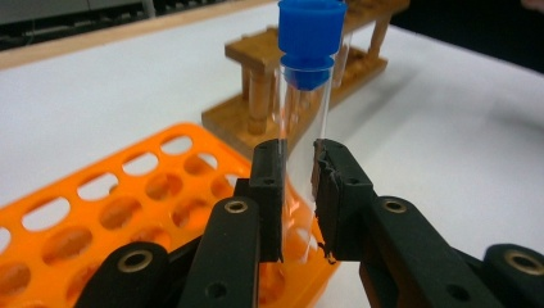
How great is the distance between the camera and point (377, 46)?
0.335 meters

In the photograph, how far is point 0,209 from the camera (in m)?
0.121

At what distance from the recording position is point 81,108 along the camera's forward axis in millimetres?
254

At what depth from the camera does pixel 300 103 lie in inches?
2.69

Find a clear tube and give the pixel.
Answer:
(302, 128)

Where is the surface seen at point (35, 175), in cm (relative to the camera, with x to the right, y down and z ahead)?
(-16.8, 1.5, 19.6)

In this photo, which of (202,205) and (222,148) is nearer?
(202,205)

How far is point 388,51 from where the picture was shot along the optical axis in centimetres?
40.4

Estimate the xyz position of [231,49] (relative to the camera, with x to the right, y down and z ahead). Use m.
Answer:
(-0.026, -0.066, 0.175)

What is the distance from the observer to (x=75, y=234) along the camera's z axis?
0.118 metres

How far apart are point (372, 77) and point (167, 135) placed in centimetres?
26.3

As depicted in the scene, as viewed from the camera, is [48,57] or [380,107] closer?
[380,107]

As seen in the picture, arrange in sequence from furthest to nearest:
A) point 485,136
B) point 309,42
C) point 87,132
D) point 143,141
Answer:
point 485,136 → point 87,132 → point 143,141 → point 309,42

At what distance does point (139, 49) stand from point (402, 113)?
320mm

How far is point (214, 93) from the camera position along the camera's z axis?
0.953 feet

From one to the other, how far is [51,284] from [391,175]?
0.219 metres

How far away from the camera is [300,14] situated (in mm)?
57

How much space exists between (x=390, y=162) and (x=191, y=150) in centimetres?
16.7
